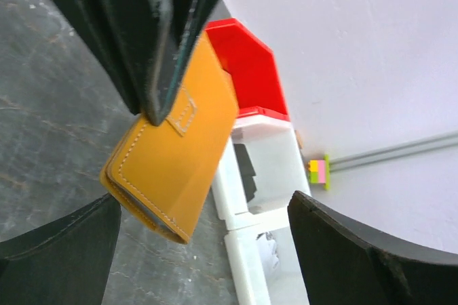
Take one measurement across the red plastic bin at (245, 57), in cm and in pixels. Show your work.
True size ≈ 12.4 cm
Opposite edges: (230, 18), (266, 115)
Apparent size = √((266 − 230)² + (115 − 18)²) = 103 px
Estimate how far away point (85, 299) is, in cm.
10.4
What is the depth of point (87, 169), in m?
0.220
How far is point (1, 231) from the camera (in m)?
0.163
